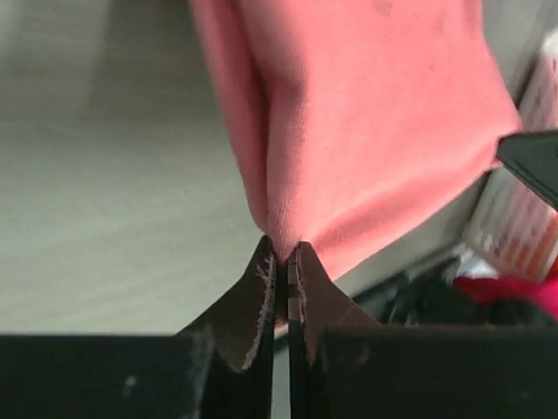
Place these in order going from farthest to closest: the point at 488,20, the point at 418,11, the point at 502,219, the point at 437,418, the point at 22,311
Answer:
the point at 502,219 > the point at 488,20 > the point at 418,11 > the point at 22,311 > the point at 437,418

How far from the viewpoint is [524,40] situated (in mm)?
523

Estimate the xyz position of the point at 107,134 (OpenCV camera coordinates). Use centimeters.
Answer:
(-5.8, -2.6, 17.4)

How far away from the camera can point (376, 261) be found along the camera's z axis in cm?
45.0

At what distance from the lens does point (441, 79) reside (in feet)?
0.819

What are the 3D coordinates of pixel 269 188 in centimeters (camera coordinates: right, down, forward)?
(-0.3, -0.6, 15.6)

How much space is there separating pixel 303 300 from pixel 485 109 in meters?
0.227

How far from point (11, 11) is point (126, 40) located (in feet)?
0.122

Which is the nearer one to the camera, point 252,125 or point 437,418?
point 437,418

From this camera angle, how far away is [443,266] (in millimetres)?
584

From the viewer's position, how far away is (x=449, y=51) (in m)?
0.260

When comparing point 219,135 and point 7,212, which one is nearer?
point 7,212

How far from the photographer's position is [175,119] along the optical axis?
19.5 centimetres

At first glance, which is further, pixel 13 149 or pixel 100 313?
pixel 100 313

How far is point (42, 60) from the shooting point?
14.5 cm

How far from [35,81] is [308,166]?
0.085 m

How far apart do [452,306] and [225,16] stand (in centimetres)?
46.4

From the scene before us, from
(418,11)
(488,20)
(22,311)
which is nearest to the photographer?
(22,311)

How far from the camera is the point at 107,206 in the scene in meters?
0.188

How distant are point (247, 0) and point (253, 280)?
9.7cm

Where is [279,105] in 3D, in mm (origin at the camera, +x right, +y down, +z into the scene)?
(0, -33, 161)

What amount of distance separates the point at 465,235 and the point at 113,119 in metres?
0.552

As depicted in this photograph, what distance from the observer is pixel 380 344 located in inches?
1.33
